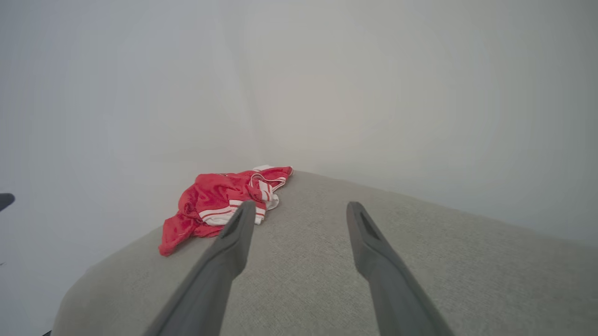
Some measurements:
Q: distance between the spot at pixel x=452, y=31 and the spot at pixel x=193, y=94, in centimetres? About 83.0 cm.
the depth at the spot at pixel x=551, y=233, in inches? Maybe 14.1 in.
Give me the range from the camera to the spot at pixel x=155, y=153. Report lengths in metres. Maybe 0.865 m.
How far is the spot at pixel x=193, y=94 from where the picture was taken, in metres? It's about 0.879 m away.
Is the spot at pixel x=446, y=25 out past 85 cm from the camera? no
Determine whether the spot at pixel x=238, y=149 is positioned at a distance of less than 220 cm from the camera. yes
